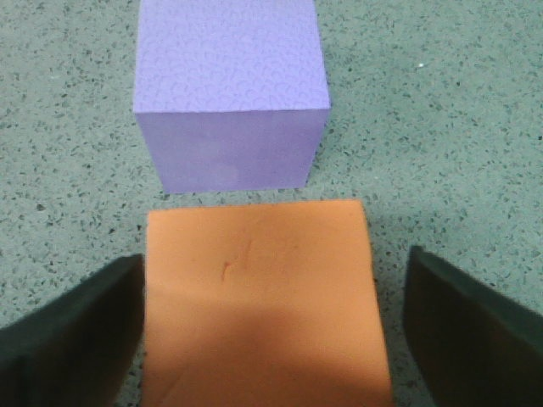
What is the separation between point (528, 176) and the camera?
7.59 inches

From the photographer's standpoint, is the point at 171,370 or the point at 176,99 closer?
the point at 171,370

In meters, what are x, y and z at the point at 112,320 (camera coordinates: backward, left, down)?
(-0.090, 0.034, 0.029)

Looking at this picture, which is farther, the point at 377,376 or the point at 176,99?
the point at 176,99

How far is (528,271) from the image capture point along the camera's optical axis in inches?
6.82

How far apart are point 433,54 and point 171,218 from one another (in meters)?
0.175

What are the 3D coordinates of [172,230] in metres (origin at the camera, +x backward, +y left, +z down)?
(-0.110, 0.026, 0.012)

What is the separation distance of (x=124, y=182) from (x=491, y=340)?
0.148 m

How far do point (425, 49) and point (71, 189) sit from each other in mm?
187

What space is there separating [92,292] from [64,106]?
0.136 meters

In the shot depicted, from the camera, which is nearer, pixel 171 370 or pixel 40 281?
pixel 171 370

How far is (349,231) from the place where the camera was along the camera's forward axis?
0.112 meters

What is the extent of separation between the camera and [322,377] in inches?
3.79

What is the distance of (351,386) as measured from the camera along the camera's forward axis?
0.315ft

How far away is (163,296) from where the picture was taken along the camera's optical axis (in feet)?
0.335

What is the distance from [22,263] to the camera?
0.528ft

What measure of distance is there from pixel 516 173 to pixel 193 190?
5.77 inches

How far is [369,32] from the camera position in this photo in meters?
0.225

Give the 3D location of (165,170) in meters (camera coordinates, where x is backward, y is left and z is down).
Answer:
(-0.156, 0.040, -0.005)

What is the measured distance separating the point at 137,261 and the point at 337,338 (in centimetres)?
5.3

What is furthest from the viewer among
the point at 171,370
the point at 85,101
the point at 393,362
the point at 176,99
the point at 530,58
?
the point at 530,58

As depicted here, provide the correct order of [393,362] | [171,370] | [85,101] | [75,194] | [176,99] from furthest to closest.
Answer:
[85,101], [75,194], [393,362], [176,99], [171,370]

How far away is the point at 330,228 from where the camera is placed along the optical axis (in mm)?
112
